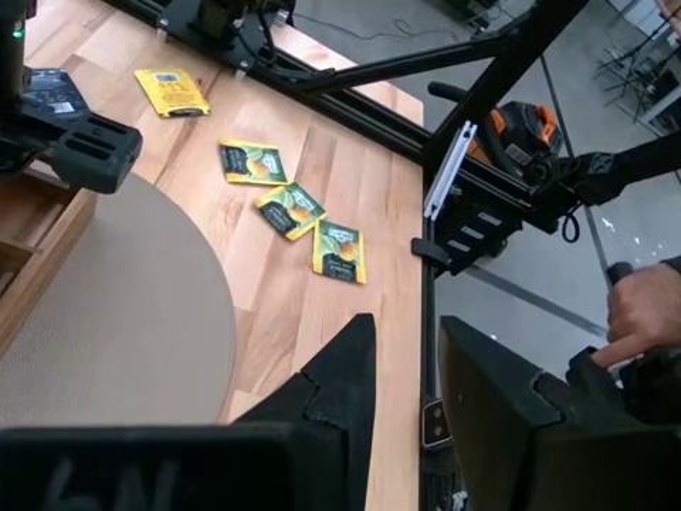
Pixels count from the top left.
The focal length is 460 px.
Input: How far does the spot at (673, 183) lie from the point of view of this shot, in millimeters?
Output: About 4017 millimeters
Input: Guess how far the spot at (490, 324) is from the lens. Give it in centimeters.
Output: About 185.5 centimeters
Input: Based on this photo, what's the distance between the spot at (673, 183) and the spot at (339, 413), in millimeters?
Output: About 5044 millimeters
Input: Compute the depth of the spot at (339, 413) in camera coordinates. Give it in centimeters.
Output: About 6.3 centimeters
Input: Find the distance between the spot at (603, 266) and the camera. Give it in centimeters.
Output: About 259.0 centimeters
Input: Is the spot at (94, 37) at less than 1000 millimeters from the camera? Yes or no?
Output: Yes
